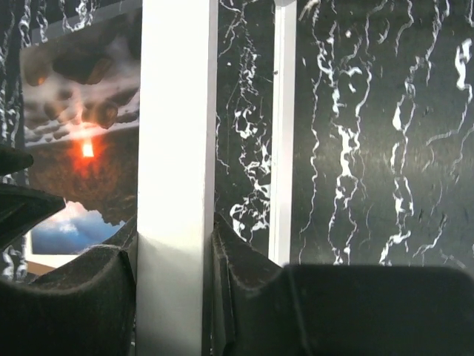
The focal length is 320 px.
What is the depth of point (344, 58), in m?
0.40
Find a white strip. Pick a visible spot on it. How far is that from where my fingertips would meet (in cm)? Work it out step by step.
Where the fingertips would meet: pixel (176, 219), depth ≈ 14.9 cm
White strip: pixel (178, 42), depth ≈ 11.5 cm
Ahead = object depth - fingertip depth = 11.5 - 14.9 = -3.4 cm
Right of the fingertips ≈ 0.2 cm
Down from the fingertips ≈ -6.7 cm
Total distance = √(ahead² + right² + down²) = √((-3.4)² + 0.2² + (-6.7)²) = 7.5 cm
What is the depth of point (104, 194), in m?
0.54
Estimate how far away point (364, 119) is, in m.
0.39
